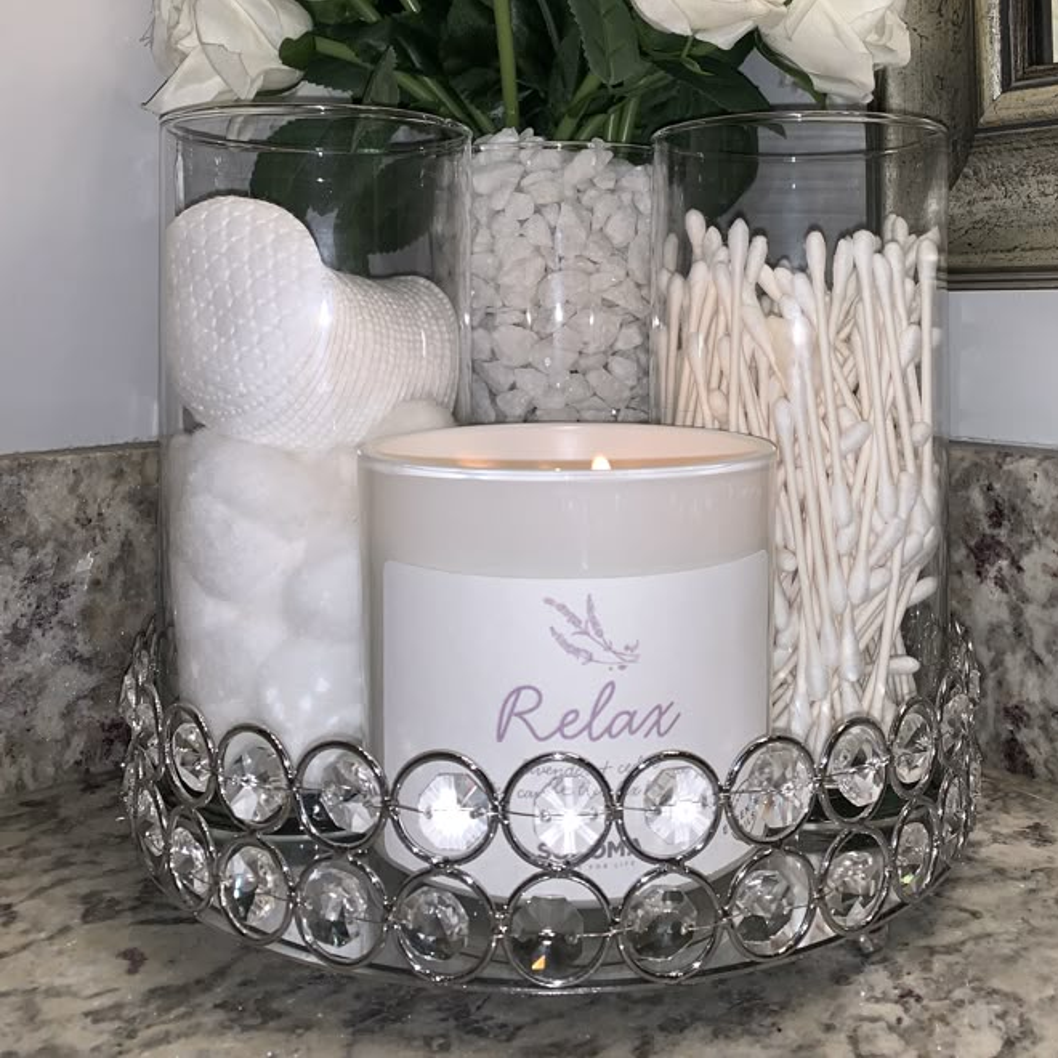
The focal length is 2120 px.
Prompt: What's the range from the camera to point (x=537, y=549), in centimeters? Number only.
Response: 48.4

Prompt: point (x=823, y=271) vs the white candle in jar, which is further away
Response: point (x=823, y=271)

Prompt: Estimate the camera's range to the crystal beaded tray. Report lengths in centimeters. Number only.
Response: 47.9

